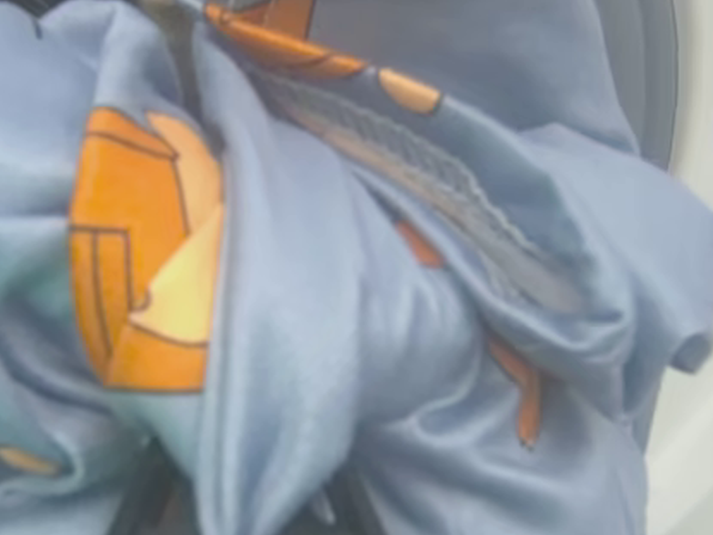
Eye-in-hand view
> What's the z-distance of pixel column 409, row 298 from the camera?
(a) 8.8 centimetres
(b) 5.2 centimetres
(a) 8.8 centimetres
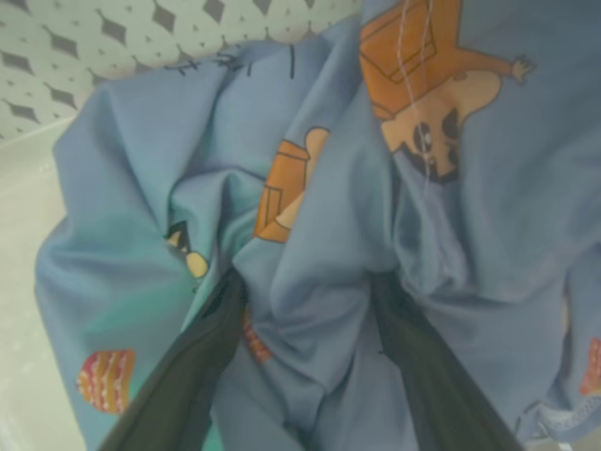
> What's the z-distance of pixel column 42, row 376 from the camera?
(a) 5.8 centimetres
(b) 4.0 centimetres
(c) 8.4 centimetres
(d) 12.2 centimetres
(d) 12.2 centimetres
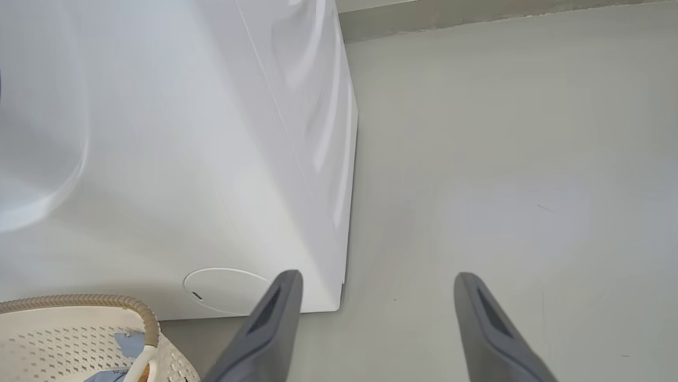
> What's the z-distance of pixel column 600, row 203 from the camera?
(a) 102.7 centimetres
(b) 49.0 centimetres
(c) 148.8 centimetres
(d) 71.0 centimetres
(b) 49.0 centimetres
